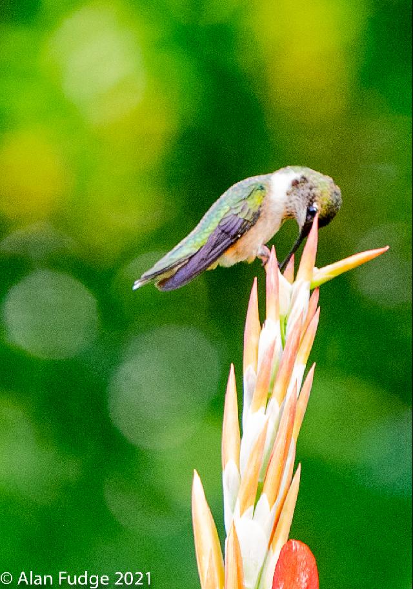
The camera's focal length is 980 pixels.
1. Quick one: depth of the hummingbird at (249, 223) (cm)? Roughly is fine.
29 centimeters
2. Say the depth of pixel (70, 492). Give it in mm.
357 millimeters
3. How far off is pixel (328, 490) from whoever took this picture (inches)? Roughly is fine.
15 inches
